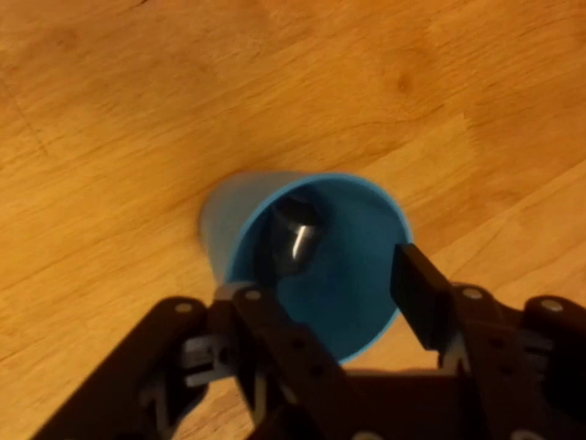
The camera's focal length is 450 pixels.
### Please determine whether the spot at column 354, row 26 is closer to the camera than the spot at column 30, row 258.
no

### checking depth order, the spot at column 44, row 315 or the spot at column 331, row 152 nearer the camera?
the spot at column 44, row 315

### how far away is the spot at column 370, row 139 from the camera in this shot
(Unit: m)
0.249 m

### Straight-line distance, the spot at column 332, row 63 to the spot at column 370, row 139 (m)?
0.046 m

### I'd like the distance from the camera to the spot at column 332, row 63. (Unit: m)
0.230 m

